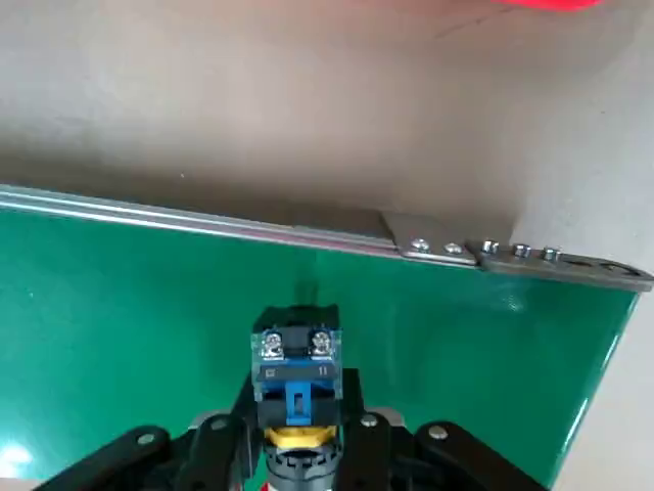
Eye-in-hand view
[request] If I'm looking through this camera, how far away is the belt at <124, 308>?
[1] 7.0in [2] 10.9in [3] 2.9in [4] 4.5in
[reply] 1
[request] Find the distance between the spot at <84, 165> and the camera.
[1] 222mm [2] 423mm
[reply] 1
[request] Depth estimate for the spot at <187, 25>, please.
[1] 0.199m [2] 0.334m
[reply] 1
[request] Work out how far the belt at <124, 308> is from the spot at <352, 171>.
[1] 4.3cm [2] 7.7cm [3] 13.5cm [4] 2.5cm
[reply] 3
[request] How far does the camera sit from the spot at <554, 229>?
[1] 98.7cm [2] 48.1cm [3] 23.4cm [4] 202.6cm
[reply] 3
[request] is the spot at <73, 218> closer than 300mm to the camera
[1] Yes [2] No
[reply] 1
